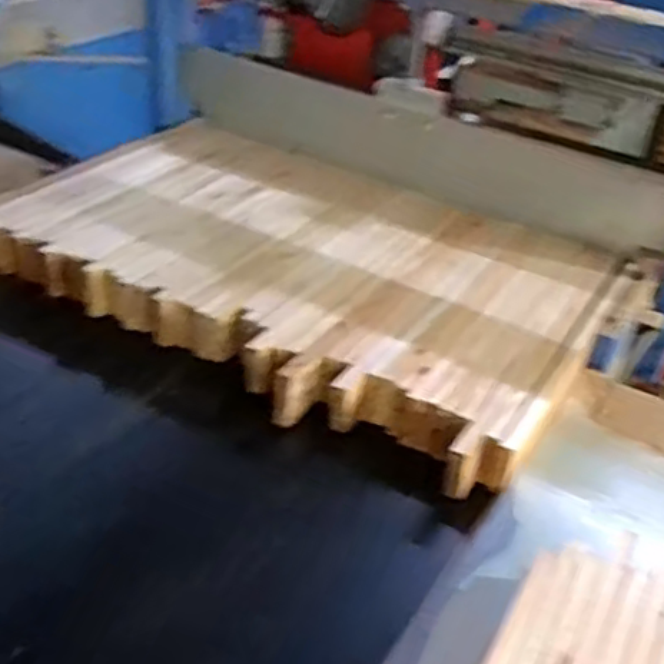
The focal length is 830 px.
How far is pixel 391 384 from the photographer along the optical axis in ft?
3.009

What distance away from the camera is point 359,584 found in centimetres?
74.6

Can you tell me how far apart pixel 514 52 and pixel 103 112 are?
1.126m

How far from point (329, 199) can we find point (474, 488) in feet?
1.870

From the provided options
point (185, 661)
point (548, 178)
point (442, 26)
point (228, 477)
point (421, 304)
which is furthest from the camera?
point (442, 26)

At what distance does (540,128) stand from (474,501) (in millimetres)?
1789

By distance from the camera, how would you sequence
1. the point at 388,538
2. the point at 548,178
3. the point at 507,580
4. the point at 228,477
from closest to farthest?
the point at 507,580 < the point at 388,538 < the point at 228,477 < the point at 548,178

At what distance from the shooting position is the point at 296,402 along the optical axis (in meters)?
0.926

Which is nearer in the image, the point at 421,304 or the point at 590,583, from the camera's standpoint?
the point at 590,583

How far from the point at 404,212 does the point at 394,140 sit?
0.400ft

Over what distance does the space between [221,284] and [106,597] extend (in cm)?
45.7

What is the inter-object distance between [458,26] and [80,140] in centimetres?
106.5

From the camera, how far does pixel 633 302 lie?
112.8 cm

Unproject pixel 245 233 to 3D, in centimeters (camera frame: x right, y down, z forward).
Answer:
(-12.0, -13.5, 116.9)

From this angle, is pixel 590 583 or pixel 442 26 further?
pixel 442 26

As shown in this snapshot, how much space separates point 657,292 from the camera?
3.845 ft

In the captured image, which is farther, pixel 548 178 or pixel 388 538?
pixel 548 178

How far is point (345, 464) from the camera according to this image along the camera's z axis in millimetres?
920

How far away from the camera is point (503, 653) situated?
61.2 centimetres

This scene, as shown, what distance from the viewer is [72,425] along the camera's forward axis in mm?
903

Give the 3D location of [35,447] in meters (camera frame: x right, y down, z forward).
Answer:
(-0.303, 0.118, 0.858)

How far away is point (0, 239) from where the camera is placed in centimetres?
114.3

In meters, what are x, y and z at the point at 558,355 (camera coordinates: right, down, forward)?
(0.276, 0.029, 0.996)
